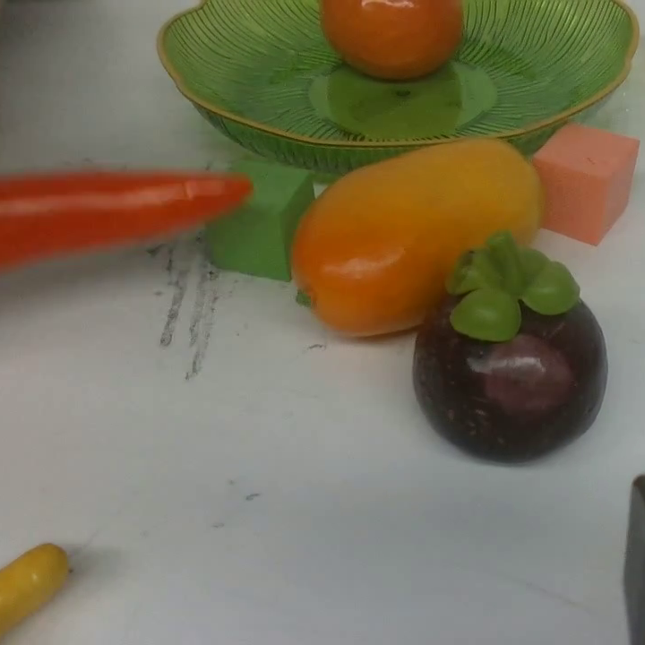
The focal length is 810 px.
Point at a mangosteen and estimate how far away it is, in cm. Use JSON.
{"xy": [509, 385], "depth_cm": 23.9}
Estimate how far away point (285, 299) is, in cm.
33.5
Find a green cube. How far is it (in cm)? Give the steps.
Position in the image: (254, 234)
Opposite edges: (242, 273), (274, 163)
Size in the image = √((274 − 242)² + (273 − 163)²) = 115 px
Physical size ≈ 4.8 cm
Distance from the camera = focal length × physical size / size in the image = 810 × 4.8 / 115 = 33.8 cm
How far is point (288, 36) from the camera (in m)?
0.49
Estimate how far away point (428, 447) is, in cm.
27.8
